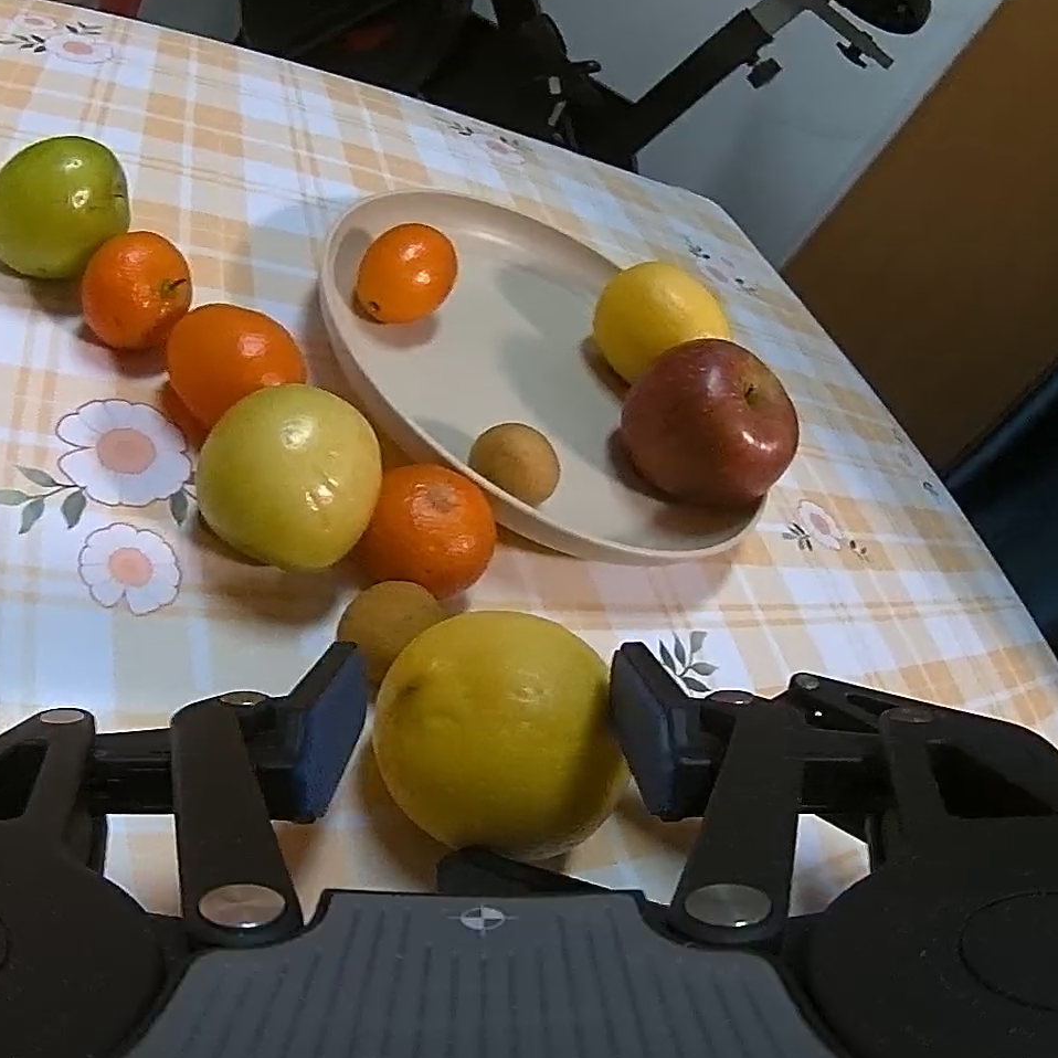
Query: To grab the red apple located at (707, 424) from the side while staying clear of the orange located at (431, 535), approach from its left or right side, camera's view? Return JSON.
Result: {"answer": "right"}
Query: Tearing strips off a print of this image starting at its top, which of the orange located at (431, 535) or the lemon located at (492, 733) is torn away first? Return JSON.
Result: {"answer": "the orange"}
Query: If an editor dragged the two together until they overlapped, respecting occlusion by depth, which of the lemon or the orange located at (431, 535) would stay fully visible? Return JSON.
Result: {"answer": "the lemon"}
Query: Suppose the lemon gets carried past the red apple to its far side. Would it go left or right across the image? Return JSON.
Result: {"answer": "right"}
